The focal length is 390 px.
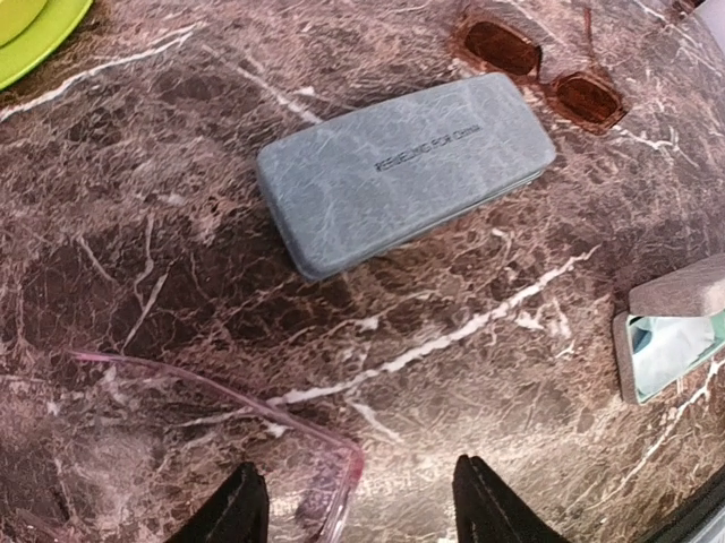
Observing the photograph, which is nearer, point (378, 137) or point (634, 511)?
point (378, 137)

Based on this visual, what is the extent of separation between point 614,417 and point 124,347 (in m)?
0.306

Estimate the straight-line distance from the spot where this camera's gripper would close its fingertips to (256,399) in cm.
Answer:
10.0

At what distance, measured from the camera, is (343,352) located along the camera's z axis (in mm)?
191

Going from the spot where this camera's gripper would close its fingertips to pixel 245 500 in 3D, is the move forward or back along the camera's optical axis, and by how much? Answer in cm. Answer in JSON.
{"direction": "back", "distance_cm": 1.7}

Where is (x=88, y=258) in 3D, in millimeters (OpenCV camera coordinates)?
(-141, -8, 174)

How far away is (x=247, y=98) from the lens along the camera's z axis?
8.10 inches

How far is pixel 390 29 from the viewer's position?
0.234m

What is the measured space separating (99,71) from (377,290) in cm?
22.6

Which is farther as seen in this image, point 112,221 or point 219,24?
point 219,24

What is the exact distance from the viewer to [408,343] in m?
0.198

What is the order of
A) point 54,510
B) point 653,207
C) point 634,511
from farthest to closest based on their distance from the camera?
1. point 653,207
2. point 634,511
3. point 54,510

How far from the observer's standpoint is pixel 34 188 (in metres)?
0.173

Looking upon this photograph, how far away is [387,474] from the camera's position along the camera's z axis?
0.183m

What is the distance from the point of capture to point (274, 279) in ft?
0.627

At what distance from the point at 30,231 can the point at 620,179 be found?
408 millimetres

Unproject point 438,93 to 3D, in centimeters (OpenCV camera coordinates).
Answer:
(4.6, -9.6, 18.9)

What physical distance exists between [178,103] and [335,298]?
0.146 meters

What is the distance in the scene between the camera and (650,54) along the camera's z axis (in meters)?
0.308

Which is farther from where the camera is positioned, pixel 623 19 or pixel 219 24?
pixel 623 19

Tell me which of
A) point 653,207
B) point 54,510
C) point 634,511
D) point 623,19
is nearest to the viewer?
point 54,510

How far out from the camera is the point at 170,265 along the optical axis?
18.3 cm

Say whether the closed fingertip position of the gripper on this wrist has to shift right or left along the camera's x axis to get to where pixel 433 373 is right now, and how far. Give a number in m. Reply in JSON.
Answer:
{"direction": "right", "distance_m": 0.040}

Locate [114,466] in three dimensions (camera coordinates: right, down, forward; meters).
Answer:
(-0.123, 0.100, 0.158)

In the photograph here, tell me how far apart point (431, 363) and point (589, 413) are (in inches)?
4.84

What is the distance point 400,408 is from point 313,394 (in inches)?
1.79

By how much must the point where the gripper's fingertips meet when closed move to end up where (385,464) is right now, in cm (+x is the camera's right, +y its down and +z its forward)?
(1.5, 4.5, 9.2)
